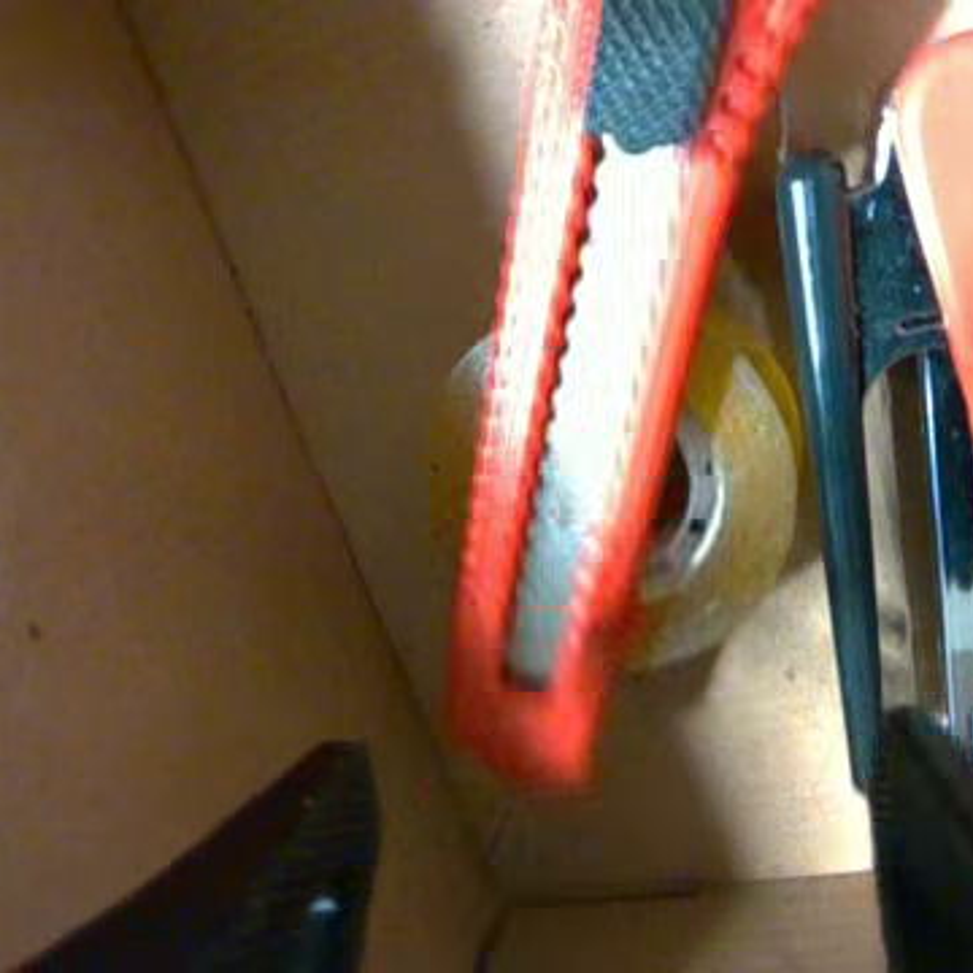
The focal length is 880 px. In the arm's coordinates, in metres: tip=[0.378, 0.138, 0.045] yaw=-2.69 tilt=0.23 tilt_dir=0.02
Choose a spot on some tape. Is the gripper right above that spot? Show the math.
Tape: at (725, 514)
Spot straight below the gripper: (645, 645)
Gap right in the picture ~ 0.011 m
Gap up in the picture ~ 0.020 m
Picture right, in the arm's axes = (cos(yaw), sin(yaw)) = (cos(-2.69), sin(-2.69)) = (-0.900, -0.436)
Picture up, in the arm's axes = (-sin(yaw), cos(yaw)) = (0.436, -0.900)
Move = gap right * picture right + gap up * picture up = 0.011 * (-0.900, -0.436) + 0.020 * (0.436, -0.900) = (-0.001, -0.023) m
Goal = tip + move = (0.378, 0.138) + (-0.001, -0.023) = (0.377, 0.115) m
Length of the move = sqrt((-0.001)**2 + (-0.023)**2) = 0.023 m
Lined up (within 0.02 m)? 0.023 >= 0.02, so no
